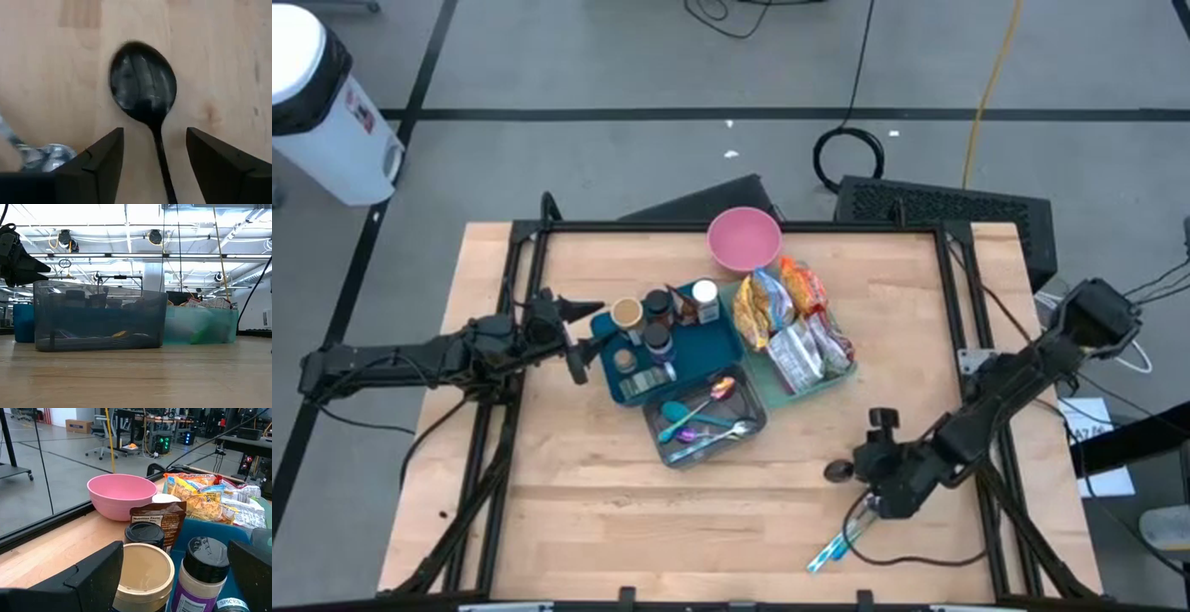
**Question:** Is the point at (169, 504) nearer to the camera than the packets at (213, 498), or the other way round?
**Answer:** the point at (169, 504)

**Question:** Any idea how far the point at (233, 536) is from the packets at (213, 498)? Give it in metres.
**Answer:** 0.08 m

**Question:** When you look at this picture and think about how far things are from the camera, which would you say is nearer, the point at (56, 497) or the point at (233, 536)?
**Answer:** the point at (233, 536)

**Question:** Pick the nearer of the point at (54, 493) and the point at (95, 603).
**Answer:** the point at (95, 603)

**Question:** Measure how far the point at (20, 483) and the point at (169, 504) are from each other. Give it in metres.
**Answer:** 3.04 m

